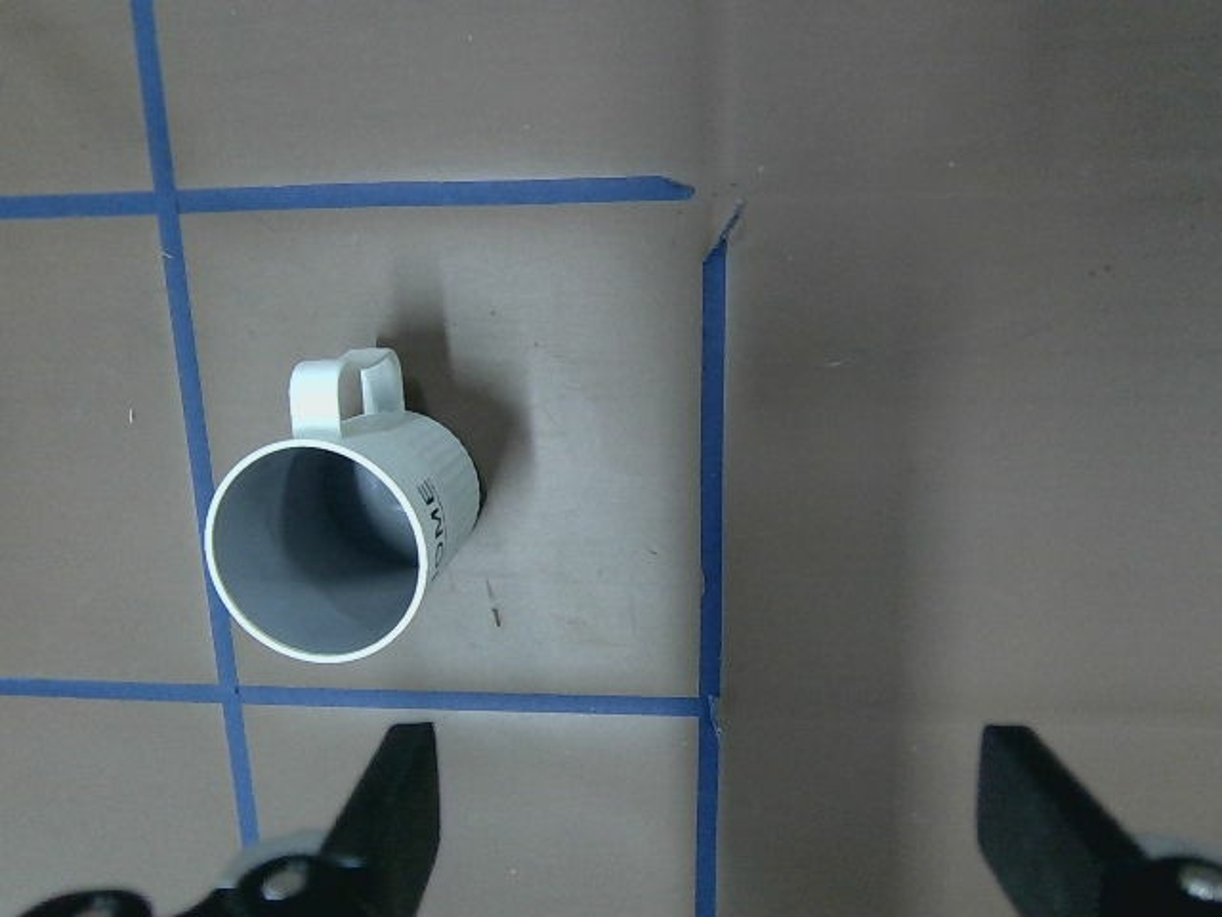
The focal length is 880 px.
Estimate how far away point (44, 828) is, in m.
0.471
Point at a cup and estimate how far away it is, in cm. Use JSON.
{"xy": [333, 526], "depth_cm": 39.8}
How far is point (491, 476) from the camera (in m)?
0.407
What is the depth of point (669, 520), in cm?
40.4
